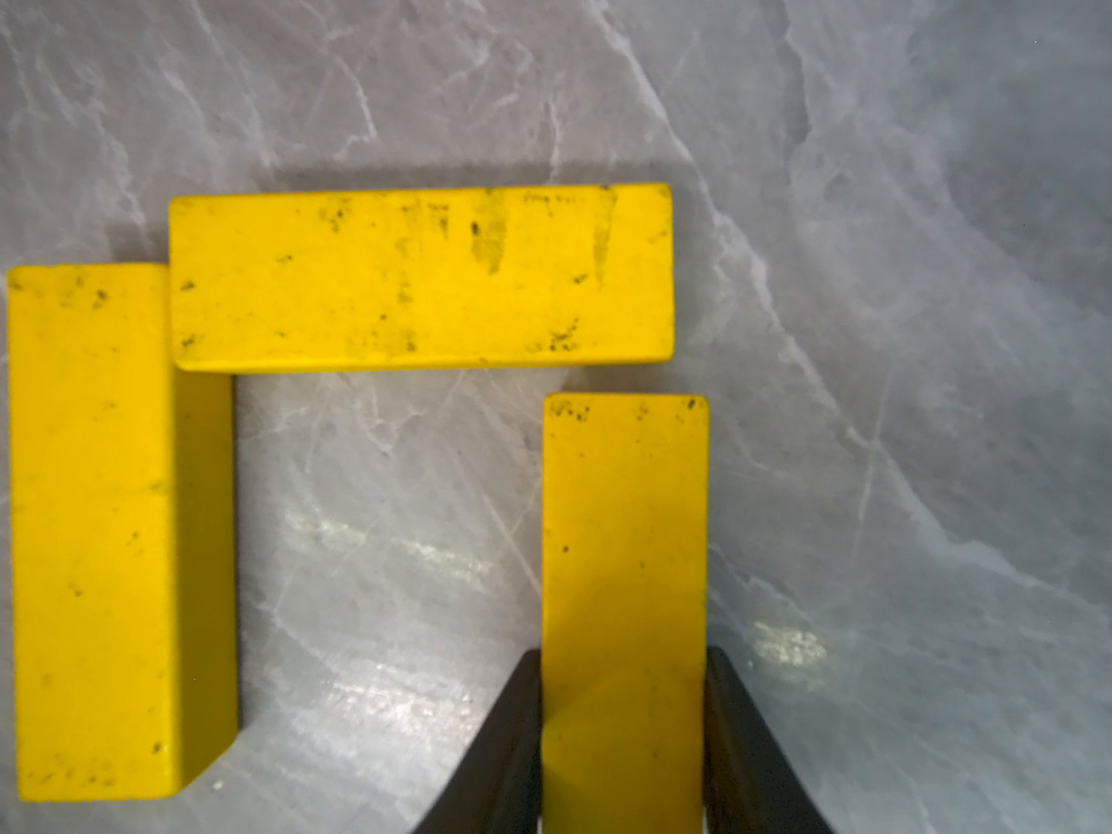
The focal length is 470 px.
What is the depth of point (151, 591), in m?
0.084
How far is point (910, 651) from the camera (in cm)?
9.8
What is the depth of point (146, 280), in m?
0.083
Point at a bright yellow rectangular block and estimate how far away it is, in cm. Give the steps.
Position in the image: (625, 444)
Edges: (543, 613), (704, 614)
Span in pixels = sqrt((704 - 543)^2 + (614 - 613)^2) = 161 px
Real span: about 2.9 cm
Depth = focal length * real span / span in pixels = 470 * 2.9 / 161 = 8.5 cm
